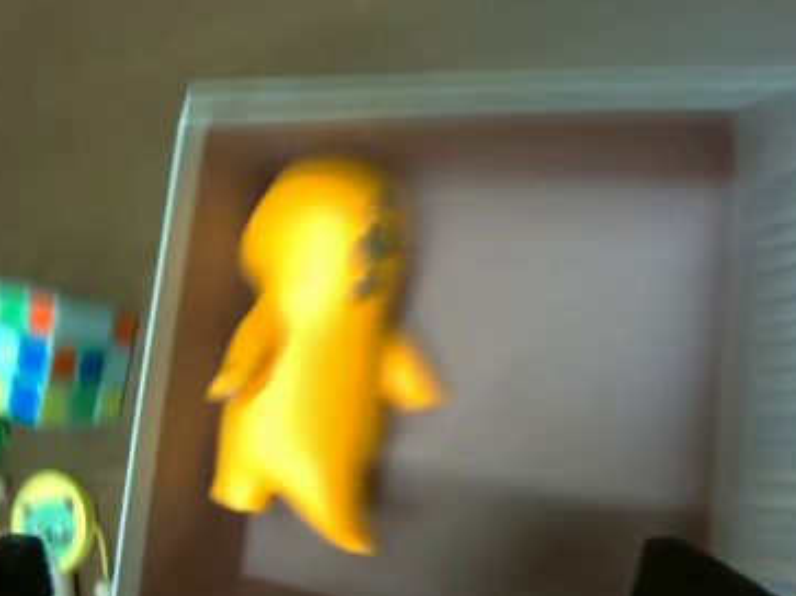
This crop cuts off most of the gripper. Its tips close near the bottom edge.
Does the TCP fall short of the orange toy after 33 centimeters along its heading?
no
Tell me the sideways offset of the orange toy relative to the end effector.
left by 0.3 centimeters
